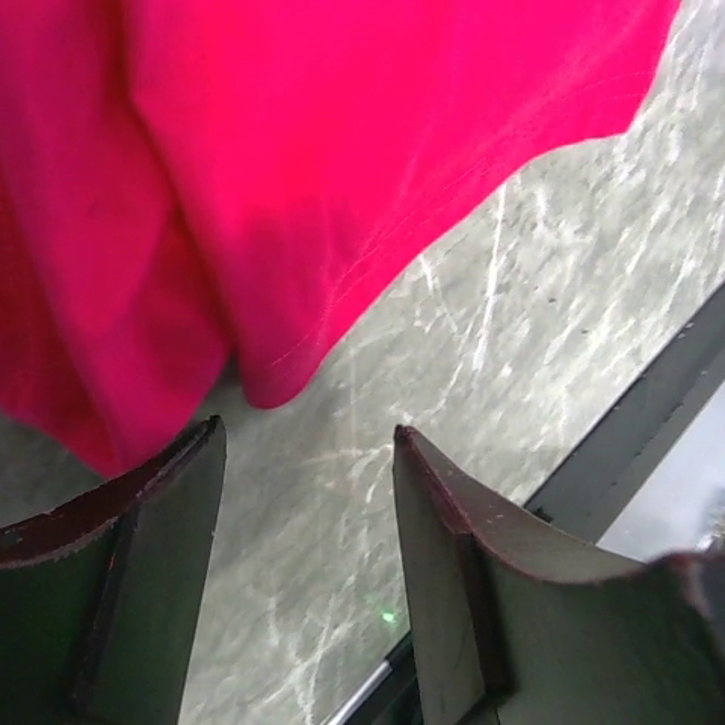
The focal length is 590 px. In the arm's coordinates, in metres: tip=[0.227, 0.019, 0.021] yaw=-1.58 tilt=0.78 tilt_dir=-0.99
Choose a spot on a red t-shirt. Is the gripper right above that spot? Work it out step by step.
Red t-shirt: pixel (348, 166)
Going straight down, the gripper lands at: (266, 406)
Offset right in the image ≈ 0.010 m
Offset up in the image ≈ 0.064 m
Image right, in the arm's axes = (cos(yaw), sin(yaw)) = (cos(-1.58), sin(-1.58)) = (-0.009, -1.000)
Image up, in the arm's axes = (-sin(yaw), cos(yaw)) = (1.000, -0.009)
Move = offset right * image right + offset up * image up = 0.010 * (-0.009, -1.000) + 0.064 * (1.000, -0.009) = (0.064, -0.011) m
New position = tip + move = (0.227, 0.019) + (0.064, -0.011) = (0.291, 0.008) m
Distance to move = sqrt(0.064^2 + (-0.011)^2) = 0.065 m
Lined up (within 0.02 m)? 0.065 >= 0.02, so no
